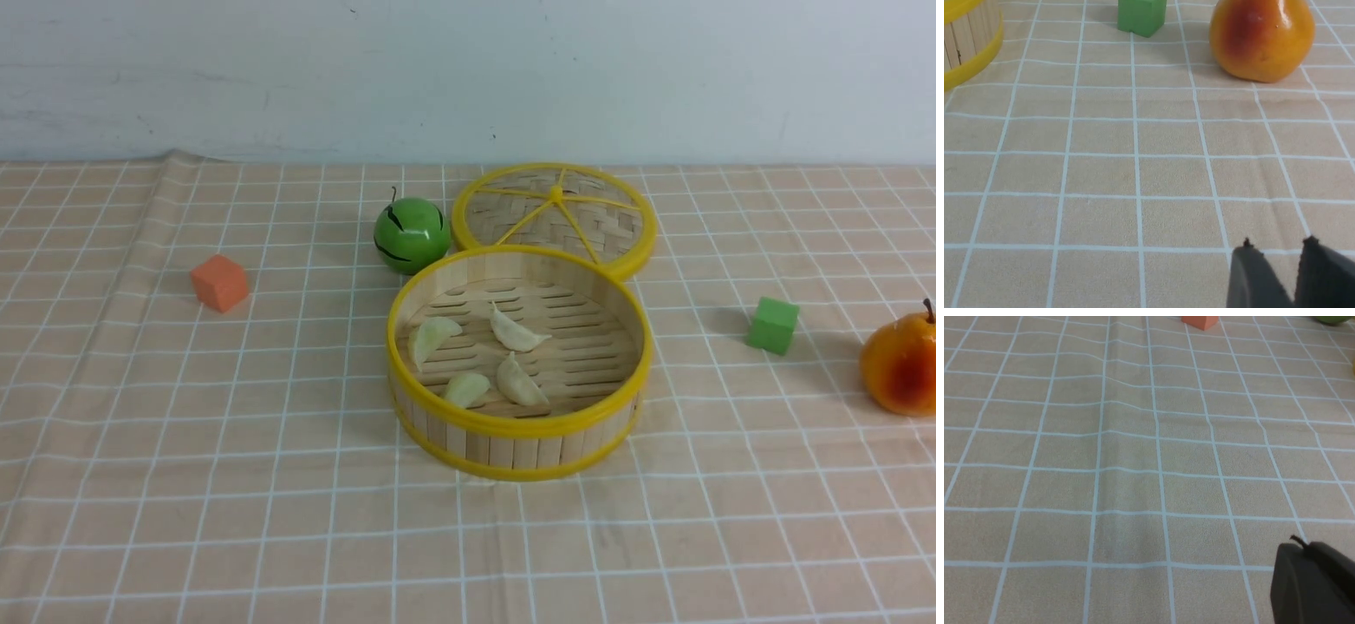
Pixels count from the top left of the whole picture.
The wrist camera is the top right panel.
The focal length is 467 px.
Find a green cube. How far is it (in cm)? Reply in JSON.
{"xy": [1142, 9], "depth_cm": 42.8}
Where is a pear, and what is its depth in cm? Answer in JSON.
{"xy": [1261, 25], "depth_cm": 34.8}
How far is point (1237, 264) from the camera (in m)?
0.101
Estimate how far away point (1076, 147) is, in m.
0.335
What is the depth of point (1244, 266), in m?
0.098
